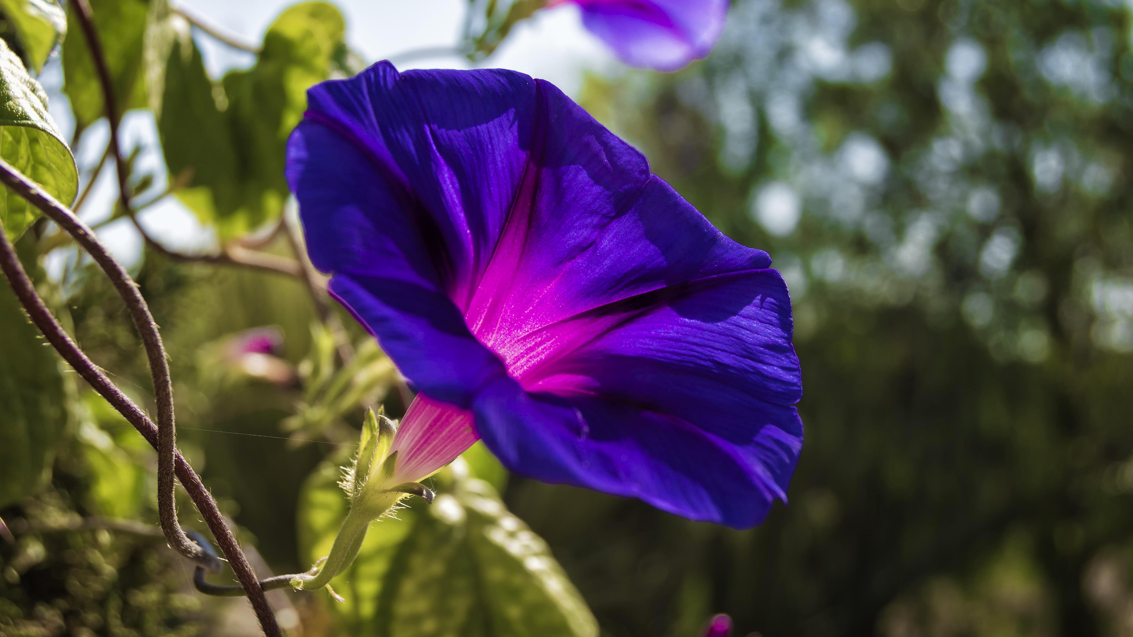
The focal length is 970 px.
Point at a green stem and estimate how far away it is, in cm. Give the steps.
Pixel: (338, 552)
Endpoints: (308, 589), (368, 515)
Size in pixels = √((368 − 308)² + (589 − 515)²) = 95 px
Real size ≈ 1.2 cm
Depth = focal length × real size ÷ size in pixels = 970 × 1.2 ÷ 95 = 12.3 cm
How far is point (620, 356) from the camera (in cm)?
14.2
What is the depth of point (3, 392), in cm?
16.9
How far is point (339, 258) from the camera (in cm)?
10.9
